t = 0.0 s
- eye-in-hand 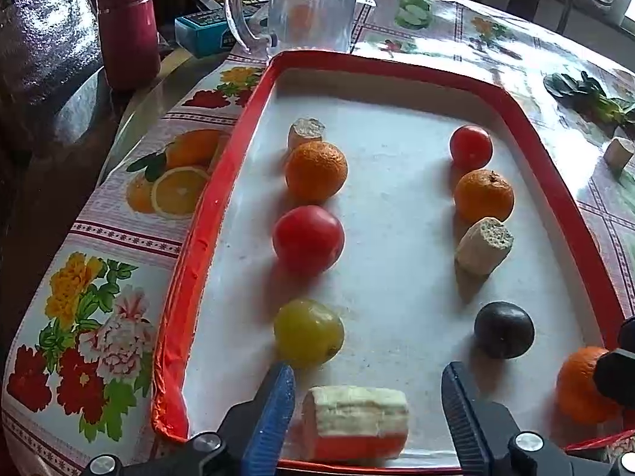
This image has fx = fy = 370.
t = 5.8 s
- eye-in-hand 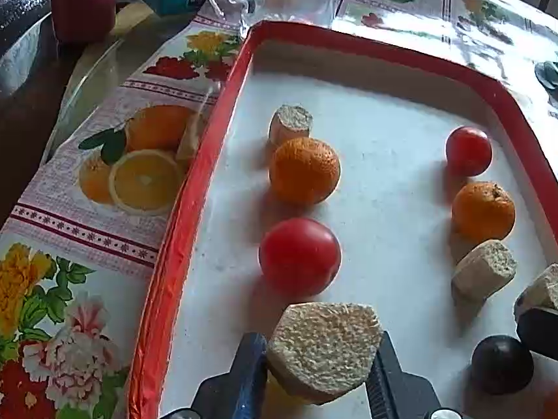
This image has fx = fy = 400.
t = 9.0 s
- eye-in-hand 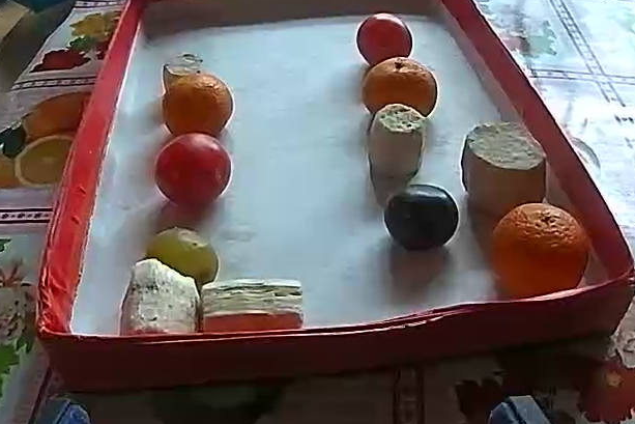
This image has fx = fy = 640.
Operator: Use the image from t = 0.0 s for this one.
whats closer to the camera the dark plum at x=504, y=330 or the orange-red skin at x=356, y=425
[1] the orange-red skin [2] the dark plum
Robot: 1
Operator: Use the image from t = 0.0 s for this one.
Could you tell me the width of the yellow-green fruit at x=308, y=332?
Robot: 1.1 in
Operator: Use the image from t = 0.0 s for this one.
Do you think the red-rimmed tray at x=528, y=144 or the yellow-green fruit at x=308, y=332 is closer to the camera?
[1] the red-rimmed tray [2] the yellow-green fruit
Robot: 2
